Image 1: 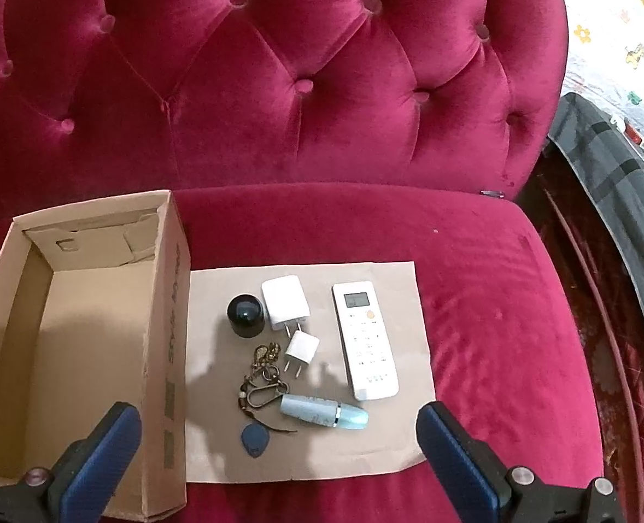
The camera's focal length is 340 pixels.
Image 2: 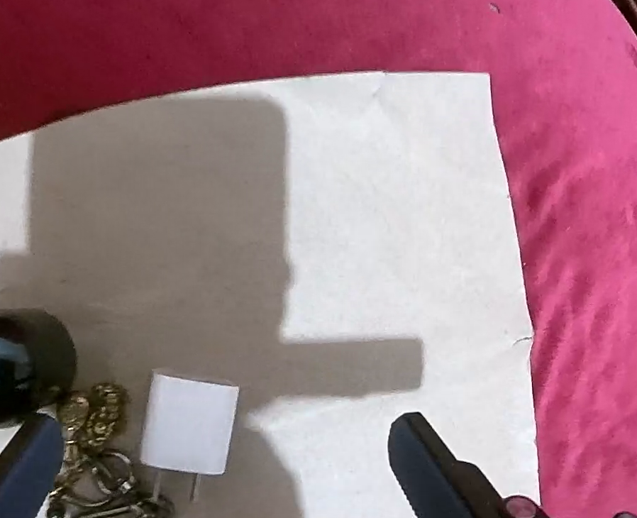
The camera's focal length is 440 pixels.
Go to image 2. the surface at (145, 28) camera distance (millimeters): 163
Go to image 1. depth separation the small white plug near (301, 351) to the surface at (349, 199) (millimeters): 168
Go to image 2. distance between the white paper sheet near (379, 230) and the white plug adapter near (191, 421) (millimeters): 96
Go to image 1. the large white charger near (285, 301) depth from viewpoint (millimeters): 351
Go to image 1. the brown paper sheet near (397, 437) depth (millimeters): 306
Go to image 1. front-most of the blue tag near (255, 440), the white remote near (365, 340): blue tag
